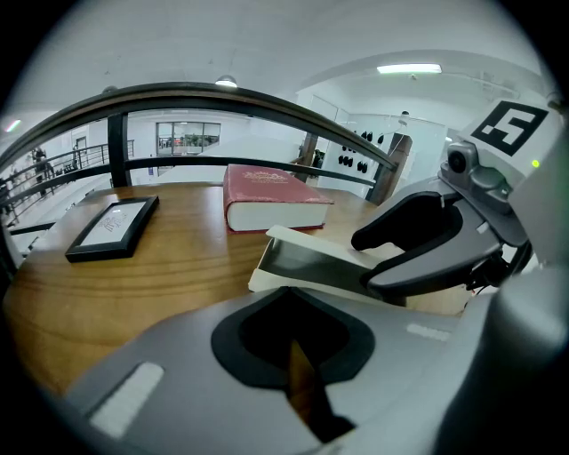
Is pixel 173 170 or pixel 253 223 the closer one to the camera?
pixel 253 223

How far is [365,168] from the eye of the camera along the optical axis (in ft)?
9.066

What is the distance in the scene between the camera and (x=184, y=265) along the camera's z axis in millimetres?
116

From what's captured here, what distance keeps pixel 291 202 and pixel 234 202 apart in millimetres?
77

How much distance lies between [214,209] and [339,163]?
13.017 feet

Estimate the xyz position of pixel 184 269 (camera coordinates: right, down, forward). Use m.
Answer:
(-0.100, 0.046, 0.112)

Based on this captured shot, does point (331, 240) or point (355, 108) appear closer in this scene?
point (331, 240)

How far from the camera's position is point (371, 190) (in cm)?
88.6

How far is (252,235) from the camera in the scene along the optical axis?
18.4 centimetres

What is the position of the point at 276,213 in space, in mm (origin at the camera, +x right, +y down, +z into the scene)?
(-11, -15, 189)

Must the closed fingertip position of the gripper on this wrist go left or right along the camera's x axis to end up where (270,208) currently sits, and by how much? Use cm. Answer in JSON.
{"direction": "left", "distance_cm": 2.7}

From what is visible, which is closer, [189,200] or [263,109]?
[189,200]

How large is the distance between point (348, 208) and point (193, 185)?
439 mm

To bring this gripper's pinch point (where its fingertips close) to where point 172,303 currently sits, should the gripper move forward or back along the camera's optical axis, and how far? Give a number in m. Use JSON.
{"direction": "back", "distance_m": 0.029}

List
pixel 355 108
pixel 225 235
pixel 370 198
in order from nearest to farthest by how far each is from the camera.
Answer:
pixel 225 235 → pixel 370 198 → pixel 355 108

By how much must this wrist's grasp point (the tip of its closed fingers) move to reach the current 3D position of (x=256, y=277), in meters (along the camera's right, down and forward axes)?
(-0.036, -0.001, 0.014)

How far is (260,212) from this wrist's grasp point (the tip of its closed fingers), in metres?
0.105

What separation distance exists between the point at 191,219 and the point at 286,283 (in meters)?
0.171

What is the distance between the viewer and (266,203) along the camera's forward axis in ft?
0.571

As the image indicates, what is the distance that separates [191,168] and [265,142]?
1.106 m

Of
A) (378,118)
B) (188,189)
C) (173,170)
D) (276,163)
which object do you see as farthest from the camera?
(378,118)

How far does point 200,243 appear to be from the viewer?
148mm

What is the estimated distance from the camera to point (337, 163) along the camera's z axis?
11.401ft

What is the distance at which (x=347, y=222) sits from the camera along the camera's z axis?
0.292 metres

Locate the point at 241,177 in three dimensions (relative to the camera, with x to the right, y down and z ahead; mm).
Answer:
(-91, -99, 266)

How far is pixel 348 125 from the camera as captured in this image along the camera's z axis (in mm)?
2904

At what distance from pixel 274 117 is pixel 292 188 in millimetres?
316
